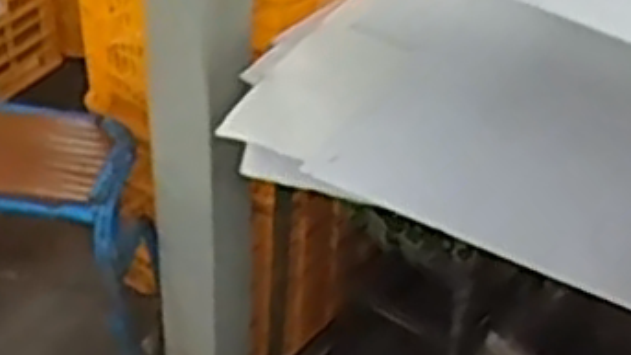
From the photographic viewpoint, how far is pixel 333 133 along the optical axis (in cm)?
135.5

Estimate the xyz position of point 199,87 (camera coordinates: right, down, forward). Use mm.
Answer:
(-145, -113, 1505)

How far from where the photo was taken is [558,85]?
1419 mm

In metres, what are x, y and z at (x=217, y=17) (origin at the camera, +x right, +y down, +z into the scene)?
(-0.118, -0.195, 1.460)

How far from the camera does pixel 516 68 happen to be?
144.9 centimetres

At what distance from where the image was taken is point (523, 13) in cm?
150.8

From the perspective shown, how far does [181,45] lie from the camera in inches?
58.07

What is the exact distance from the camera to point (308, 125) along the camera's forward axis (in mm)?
1362

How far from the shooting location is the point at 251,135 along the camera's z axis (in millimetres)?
1361

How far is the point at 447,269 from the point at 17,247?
72.3 cm

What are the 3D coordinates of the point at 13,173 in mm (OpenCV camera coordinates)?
(-423, -3, 1682)

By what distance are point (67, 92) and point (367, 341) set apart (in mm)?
1044

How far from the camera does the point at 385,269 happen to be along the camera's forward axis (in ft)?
5.731

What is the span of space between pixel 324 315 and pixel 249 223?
233 mm

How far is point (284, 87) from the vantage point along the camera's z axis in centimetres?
141.3
